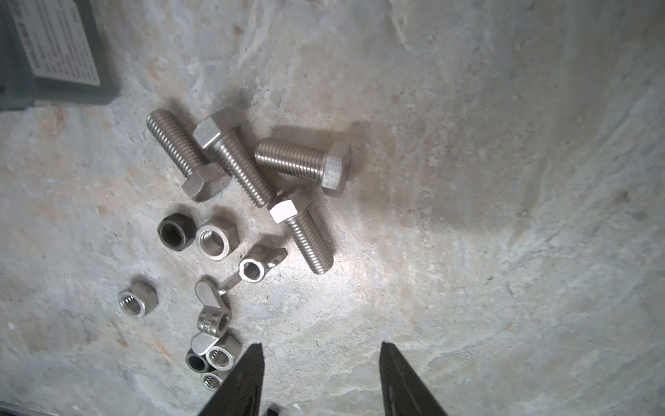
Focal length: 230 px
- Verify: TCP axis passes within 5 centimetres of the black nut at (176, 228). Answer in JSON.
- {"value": false}
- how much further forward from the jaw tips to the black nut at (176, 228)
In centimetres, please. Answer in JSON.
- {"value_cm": 7.9}
